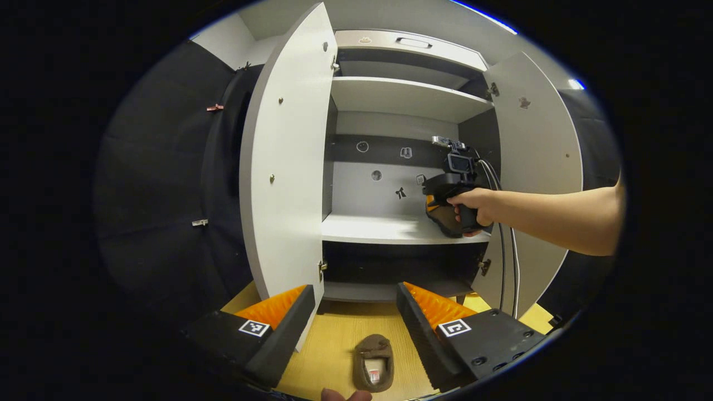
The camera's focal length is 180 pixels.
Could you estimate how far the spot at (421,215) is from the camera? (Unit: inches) 25.0 in.
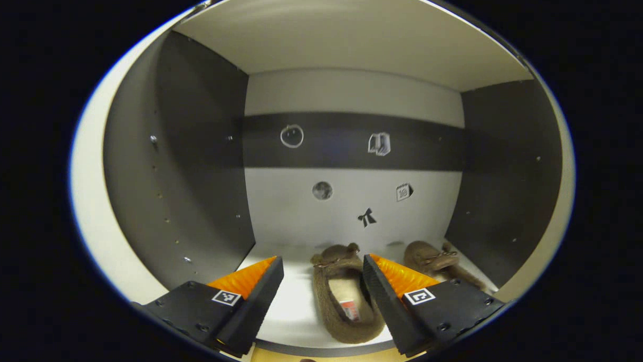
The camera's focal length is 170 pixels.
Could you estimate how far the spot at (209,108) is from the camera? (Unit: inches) 7.1 in.
